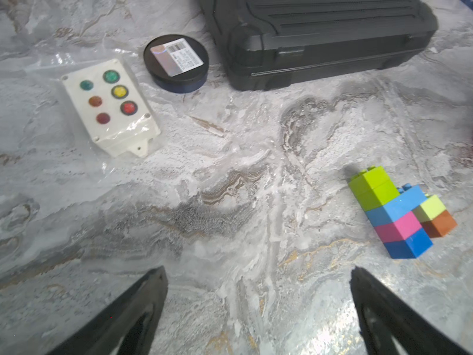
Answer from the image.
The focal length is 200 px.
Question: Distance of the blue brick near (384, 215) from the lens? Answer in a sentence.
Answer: The camera's distance to the blue brick near (384, 215) comes out to 22.2 cm.

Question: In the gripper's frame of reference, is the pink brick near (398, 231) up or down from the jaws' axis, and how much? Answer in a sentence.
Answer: The up/down move of the end effector in its own frame that lines it up with the pink brick near (398, 231) is 6.5 cm down.

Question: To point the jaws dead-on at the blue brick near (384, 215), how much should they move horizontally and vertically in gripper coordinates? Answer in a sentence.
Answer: To center the blue brick near (384, 215) on the tool axis, the gripper moves 14.0 cm right and 5.6 cm down.

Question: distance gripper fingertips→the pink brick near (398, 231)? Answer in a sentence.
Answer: Measured at the fingertips, my distance to the pink brick near (398, 231) is 19.0 cm.

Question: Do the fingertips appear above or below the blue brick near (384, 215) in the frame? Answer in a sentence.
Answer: The fingertips appear below the blue brick near (384, 215) in the frame.

